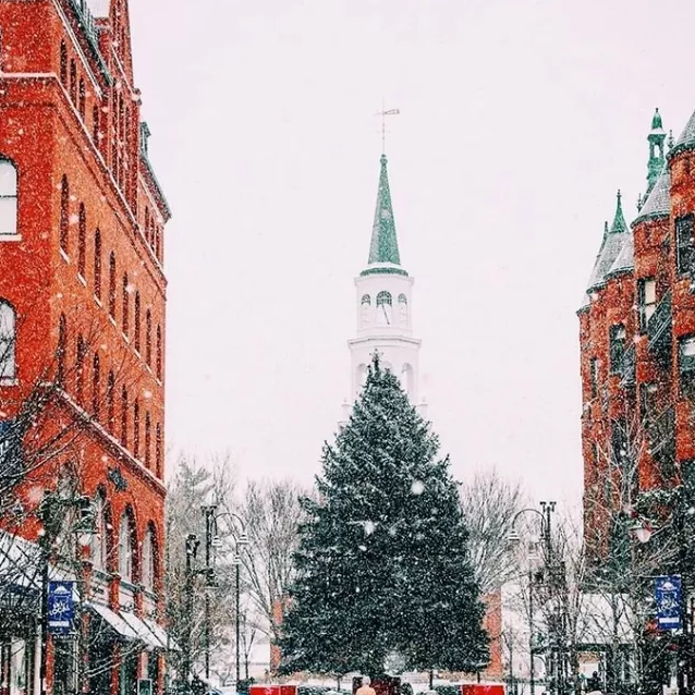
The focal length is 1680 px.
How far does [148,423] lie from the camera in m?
66.1

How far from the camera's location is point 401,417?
6004 centimetres

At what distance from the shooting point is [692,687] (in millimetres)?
50153

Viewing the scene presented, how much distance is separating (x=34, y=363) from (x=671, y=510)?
19.8 m

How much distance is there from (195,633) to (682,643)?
3350 cm

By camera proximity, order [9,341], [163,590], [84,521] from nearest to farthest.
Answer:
[9,341]
[84,521]
[163,590]

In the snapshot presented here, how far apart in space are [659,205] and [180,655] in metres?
22.4

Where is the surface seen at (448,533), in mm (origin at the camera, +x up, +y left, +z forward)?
(-6450, -3499, 58240)

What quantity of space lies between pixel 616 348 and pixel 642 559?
18355 mm

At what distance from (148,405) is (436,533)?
46.9 ft

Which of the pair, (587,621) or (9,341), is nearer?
(9,341)

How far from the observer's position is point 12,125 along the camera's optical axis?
4419 centimetres

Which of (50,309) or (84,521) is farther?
(50,309)

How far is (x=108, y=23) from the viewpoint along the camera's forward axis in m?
56.3

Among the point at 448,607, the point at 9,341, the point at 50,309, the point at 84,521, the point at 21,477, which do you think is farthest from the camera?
the point at 448,607

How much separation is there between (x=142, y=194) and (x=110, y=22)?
9.80 m

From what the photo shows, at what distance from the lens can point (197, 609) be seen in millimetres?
79854

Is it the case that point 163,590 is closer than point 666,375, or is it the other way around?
point 666,375

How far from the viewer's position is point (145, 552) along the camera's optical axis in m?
63.6

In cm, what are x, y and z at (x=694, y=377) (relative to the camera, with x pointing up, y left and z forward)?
(-91, -1052, 5069)

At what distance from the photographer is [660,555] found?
4854 centimetres

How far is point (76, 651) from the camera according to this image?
35717 mm

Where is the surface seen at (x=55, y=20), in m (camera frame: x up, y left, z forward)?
(8.69, 7.76, 44.66)
